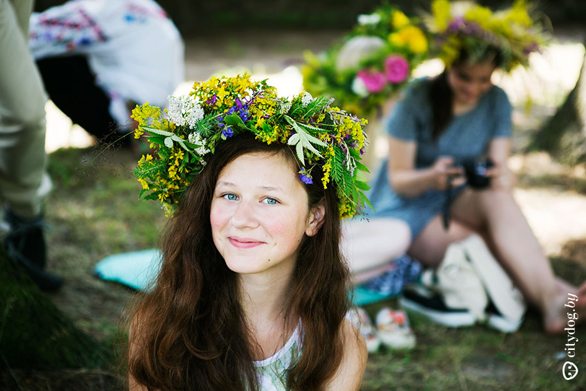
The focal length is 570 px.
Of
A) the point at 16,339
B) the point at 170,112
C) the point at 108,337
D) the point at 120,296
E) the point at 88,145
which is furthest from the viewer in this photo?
the point at 88,145

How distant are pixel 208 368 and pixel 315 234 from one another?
0.52 m

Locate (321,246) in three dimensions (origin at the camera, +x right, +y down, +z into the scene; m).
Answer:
(0.09, 0.16, 1.80)

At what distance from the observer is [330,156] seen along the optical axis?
1.64 metres

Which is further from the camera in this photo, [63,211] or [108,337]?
[63,211]

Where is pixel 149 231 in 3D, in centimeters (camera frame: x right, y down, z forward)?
(-98, 24, 393)

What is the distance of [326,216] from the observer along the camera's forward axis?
177 centimetres

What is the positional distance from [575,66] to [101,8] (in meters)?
6.40

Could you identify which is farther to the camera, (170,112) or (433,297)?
(433,297)

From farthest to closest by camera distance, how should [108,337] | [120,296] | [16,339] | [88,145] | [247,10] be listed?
[247,10], [88,145], [120,296], [108,337], [16,339]

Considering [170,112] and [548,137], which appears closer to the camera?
[170,112]

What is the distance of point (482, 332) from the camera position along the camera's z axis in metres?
3.03

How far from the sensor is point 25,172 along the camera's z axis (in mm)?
2523

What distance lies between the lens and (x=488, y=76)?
3170 mm

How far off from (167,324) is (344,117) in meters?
0.81

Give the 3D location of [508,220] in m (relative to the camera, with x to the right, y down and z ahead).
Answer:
(1.19, 0.14, 3.17)

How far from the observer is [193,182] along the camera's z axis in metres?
1.75

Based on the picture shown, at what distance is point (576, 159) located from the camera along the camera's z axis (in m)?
5.07

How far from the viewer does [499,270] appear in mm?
3066

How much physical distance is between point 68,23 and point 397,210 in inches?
111

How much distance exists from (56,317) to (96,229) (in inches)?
72.2

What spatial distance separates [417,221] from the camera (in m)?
3.35

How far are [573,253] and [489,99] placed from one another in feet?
4.10
